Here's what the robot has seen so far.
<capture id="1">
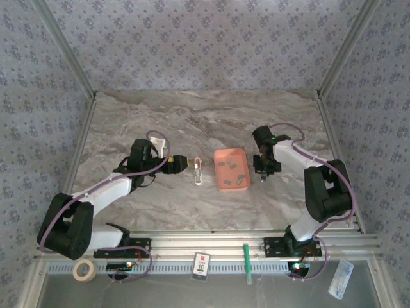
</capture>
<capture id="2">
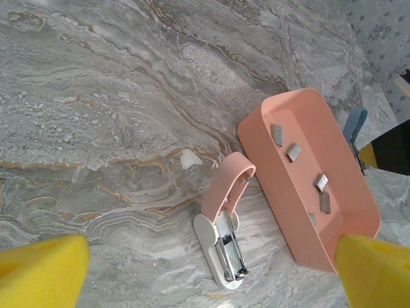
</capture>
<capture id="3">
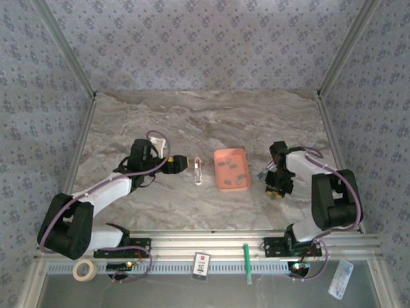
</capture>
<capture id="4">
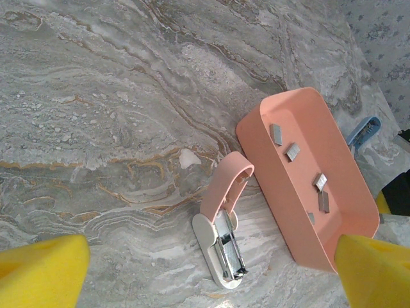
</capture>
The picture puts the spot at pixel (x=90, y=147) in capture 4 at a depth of 7.0 inches.
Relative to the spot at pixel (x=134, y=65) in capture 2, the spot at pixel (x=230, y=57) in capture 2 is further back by 3.2 inches.
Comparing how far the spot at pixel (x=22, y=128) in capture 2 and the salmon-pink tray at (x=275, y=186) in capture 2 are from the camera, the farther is the salmon-pink tray at (x=275, y=186) in capture 2.
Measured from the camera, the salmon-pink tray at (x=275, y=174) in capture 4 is 9.2 inches away.
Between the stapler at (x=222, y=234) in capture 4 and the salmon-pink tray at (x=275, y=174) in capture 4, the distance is 3.1 inches.
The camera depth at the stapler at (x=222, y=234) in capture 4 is 7.7 inches.
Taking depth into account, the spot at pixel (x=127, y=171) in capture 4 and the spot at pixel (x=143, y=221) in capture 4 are 1.6 inches apart.
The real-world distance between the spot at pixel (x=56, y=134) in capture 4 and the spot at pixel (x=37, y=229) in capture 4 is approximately 2.4 inches.
